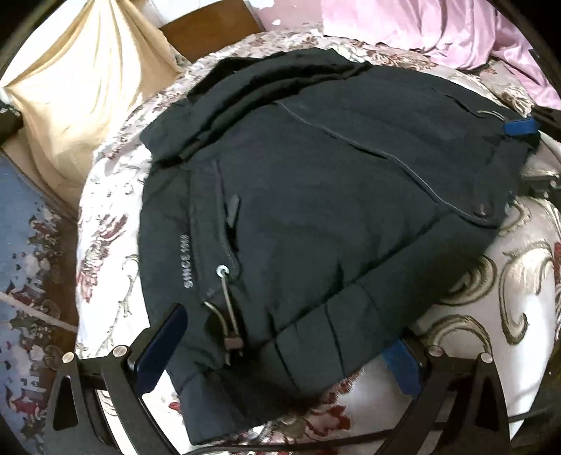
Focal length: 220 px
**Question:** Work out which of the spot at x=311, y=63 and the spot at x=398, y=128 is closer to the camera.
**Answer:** spot at x=398, y=128

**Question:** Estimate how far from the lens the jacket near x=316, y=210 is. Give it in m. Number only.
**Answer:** 0.14

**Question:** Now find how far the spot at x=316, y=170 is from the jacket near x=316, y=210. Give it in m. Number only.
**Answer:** 0.05

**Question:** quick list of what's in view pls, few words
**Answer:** dark garment, patterned fabric underneath, pink cloth, beige cloth, gripper fingers

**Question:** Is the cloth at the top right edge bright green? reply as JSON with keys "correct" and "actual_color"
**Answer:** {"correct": false, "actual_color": "pink"}

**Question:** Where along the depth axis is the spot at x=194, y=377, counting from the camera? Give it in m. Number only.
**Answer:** 0.10

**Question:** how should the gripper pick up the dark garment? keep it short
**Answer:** pinch a fabric fold, avoid the zipper pull

